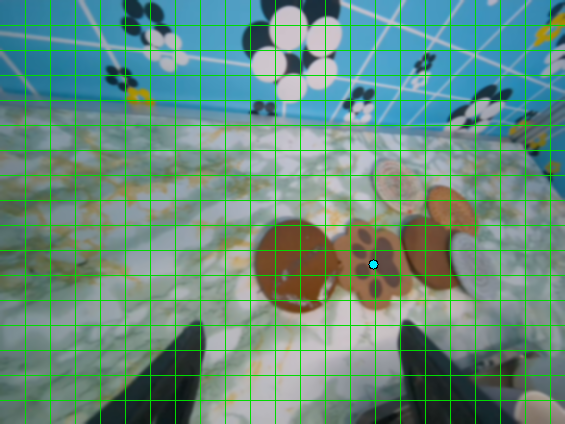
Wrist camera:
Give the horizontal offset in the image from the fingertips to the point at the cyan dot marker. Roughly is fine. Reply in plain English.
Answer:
Around 0.11 metres right.
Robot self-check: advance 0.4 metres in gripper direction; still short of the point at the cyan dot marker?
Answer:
Nope
